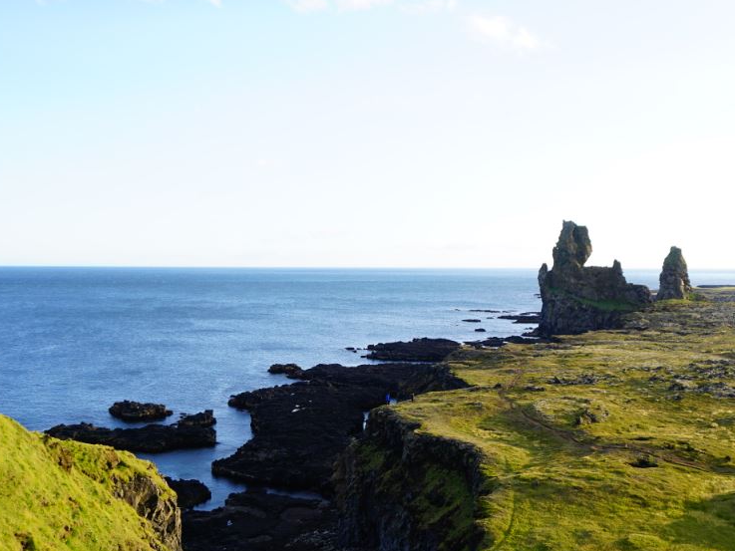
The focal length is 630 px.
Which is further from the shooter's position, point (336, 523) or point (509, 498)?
point (336, 523)

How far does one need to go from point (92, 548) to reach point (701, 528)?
108 feet

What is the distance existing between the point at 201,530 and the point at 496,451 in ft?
97.1

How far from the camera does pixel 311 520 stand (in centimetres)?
6473

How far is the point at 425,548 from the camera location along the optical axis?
45127 millimetres

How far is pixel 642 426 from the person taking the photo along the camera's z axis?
184 feet

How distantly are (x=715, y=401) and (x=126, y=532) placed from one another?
5746 centimetres

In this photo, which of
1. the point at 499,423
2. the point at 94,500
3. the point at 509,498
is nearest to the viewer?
the point at 94,500

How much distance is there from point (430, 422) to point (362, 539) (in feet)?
39.5

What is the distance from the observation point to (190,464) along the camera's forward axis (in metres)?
81.0

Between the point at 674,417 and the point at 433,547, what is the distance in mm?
29657

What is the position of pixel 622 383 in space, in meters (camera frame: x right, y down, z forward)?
(31.10, 13.18, 73.86)

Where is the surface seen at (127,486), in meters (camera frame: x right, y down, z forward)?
(-14.29, 12.79, 39.57)

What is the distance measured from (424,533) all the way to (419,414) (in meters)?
18.3

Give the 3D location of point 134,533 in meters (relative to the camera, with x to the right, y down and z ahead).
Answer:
(-12.62, 14.22, 35.99)

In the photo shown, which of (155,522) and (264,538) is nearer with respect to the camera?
(155,522)

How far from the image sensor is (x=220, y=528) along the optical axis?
61.8m

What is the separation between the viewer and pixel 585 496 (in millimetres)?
41092

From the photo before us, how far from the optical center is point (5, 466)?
102 feet

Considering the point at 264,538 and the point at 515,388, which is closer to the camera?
the point at 264,538

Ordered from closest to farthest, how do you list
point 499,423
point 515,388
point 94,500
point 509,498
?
point 94,500, point 509,498, point 499,423, point 515,388

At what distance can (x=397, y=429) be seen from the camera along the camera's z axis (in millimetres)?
61108

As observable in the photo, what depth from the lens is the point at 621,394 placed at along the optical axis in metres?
68.5
